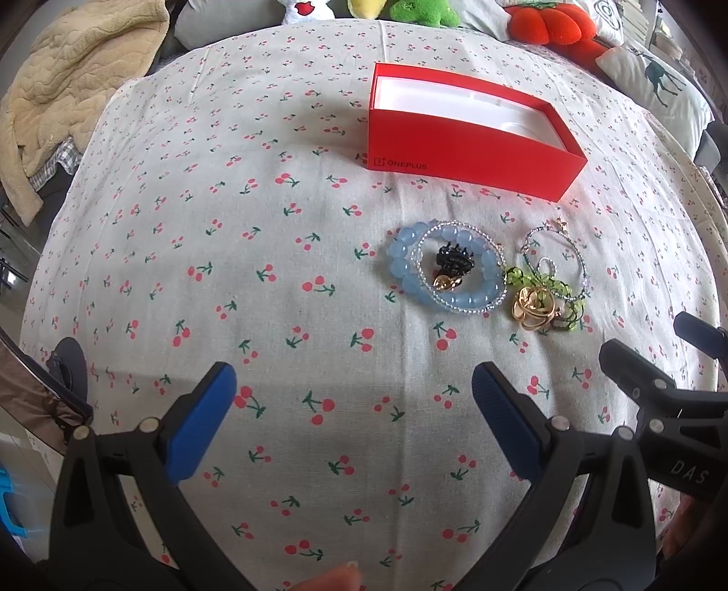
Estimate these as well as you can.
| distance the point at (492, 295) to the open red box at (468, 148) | 0.105m |
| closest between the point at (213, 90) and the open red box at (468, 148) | the open red box at (468, 148) |
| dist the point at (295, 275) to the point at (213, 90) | 0.345m |
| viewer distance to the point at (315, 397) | 0.128m |
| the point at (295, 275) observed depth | 0.162m |
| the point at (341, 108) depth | 0.237m |
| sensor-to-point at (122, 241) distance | 0.186m |
